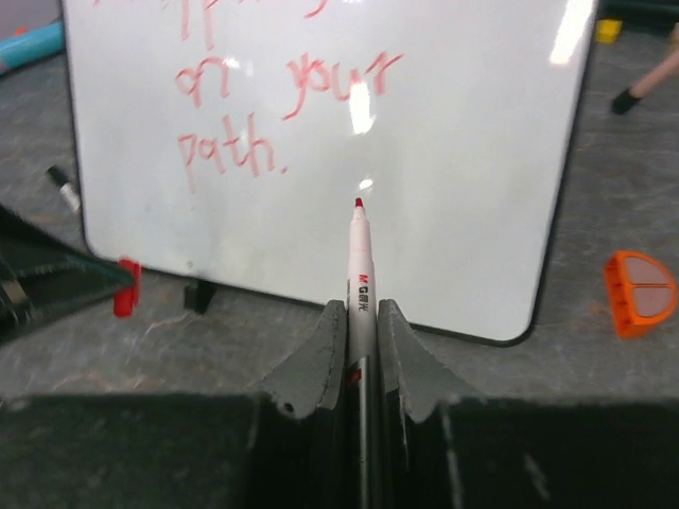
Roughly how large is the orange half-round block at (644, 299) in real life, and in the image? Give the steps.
Physical size ≈ 6.4 cm
Opposite edges: (634, 251), (651, 329)
Apparent size = sqrt((651 - 634)^2 + (329 - 251)^2) = 80 px
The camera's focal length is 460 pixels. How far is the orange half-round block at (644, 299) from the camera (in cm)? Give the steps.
Distance from the camera = focal length * physical size / apparent size = 460 * 6.4 / 80 = 36.8 cm
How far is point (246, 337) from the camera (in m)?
0.401
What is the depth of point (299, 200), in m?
0.359
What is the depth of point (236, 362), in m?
0.391
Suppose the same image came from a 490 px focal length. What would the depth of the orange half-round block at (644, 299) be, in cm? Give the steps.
Distance from the camera = focal length * physical size / apparent size = 490 * 6.4 / 80 = 39.2 cm
